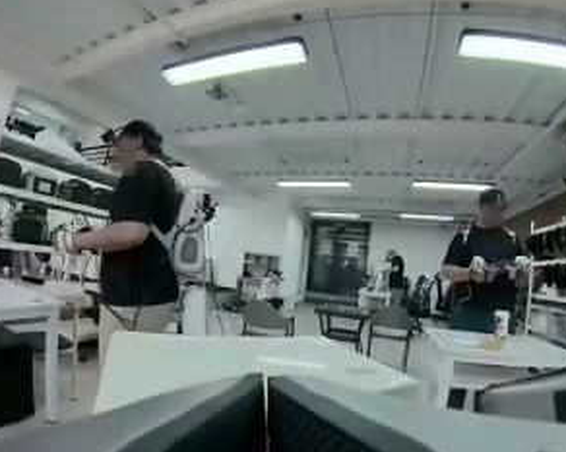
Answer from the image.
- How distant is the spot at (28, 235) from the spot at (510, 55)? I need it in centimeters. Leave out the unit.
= 380.3
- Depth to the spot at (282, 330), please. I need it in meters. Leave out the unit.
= 2.666
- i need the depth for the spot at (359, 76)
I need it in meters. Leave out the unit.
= 2.584
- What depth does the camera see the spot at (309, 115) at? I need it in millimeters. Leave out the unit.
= 3455
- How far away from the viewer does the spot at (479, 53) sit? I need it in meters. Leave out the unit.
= 1.531
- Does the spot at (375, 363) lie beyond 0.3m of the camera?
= yep
